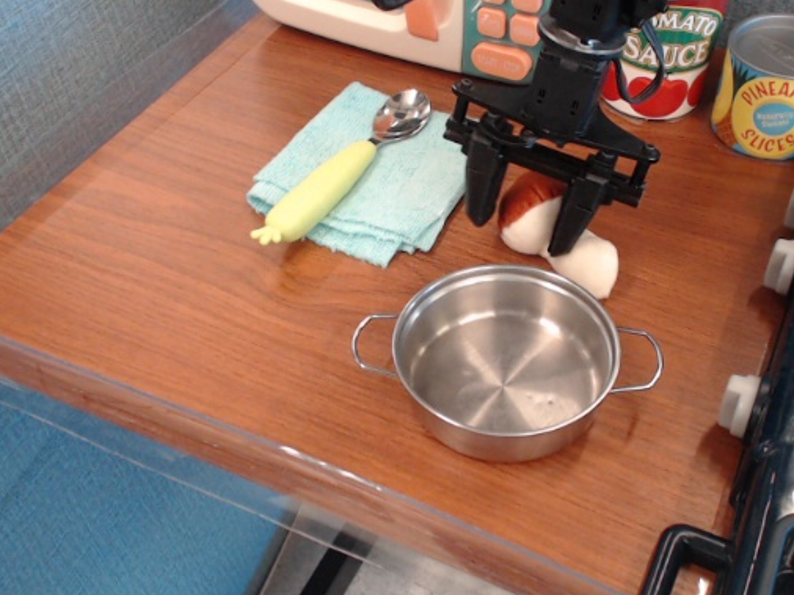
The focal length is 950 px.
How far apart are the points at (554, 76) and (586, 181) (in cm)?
5.2
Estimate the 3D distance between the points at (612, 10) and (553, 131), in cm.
6.3
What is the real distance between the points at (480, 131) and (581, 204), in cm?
6.0
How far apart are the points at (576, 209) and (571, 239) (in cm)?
1.7
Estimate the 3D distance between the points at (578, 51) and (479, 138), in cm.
6.9
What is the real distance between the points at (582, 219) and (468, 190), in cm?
5.9
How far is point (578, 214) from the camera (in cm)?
45.9
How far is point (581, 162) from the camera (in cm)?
46.3
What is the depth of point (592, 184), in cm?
44.9
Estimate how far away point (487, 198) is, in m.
0.480
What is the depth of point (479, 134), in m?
0.455
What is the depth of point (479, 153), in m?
0.459
